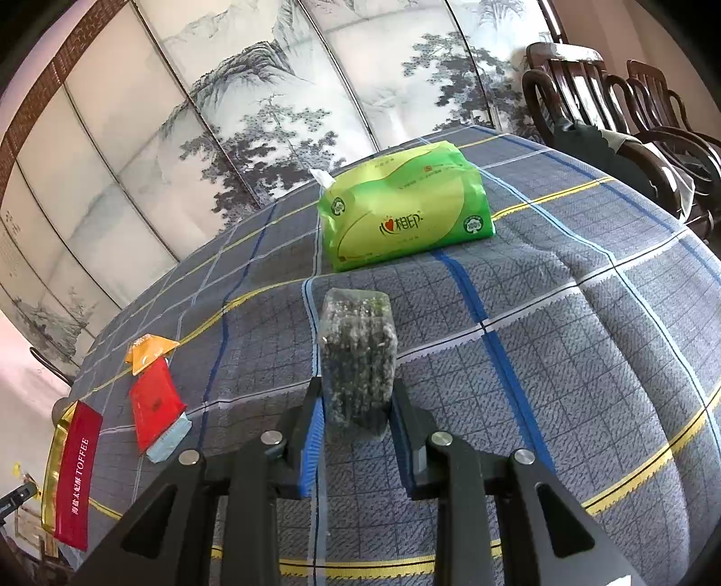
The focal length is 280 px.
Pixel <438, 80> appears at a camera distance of 715 mm.
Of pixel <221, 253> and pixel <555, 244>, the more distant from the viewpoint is pixel <221, 253>.
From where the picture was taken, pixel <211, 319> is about 273 mm away.
